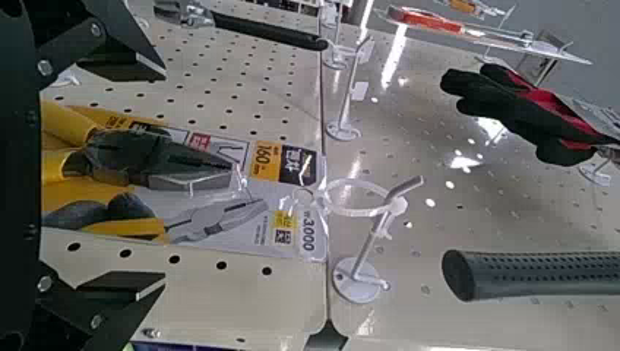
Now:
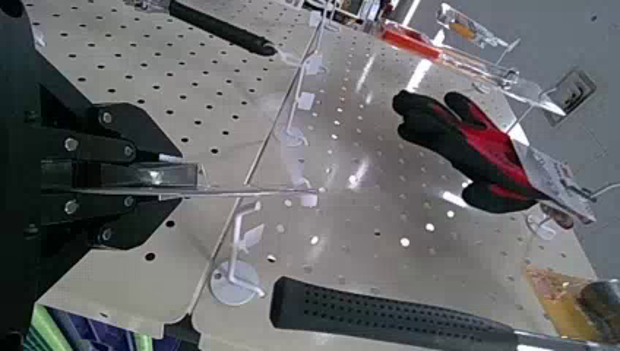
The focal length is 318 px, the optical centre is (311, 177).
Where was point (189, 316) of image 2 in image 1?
[329, 322]
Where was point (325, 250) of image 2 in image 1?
[423, 232]
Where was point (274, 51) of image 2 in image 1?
[326, 45]
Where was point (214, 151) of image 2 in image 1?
hidden
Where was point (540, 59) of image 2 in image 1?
[508, 30]
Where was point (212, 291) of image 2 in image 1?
[341, 293]
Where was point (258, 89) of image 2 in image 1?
[293, 93]
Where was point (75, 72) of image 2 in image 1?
[118, 104]
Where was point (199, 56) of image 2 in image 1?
[226, 70]
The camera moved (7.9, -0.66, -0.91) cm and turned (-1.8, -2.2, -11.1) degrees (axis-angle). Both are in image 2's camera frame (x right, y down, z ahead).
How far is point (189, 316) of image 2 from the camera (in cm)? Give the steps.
In image 1: (329, 322)
Lens distortion: small
Corrected for the turn = (329, 322) rotated by (1.8, 2.2, 11.1) degrees = (314, 312)
Shift in x = 314 - 189 = 125 px
Pixels from centre = 314 - 311 = 3 px
Depth = (focal length * move right - pixels from centre * move ahead) / shift = (318 * 7.9 - 3 * (-0.91)) / 125 = (2512.2 - (-2.73)) / 125 = 2514.93 / 125 = 20.1 cm
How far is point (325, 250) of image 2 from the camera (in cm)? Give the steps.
In image 1: (423, 232)
Lens distortion: small
Corrected for the turn = (423, 232) rotated by (1.8, 2.2, 11.1) degrees = (424, 244)
Shift in x = 424 - 325 = 99 px
Pixels from centre = 424 - 311 = 113 px
Depth = (focal length * move right - pixels from centre * move ahead) / shift = (318 * 7.9 - 113 * (-0.91)) / 99 = (2512.2 - (-102.83)) / 99 = 2615.03 / 99 = 26.4 cm
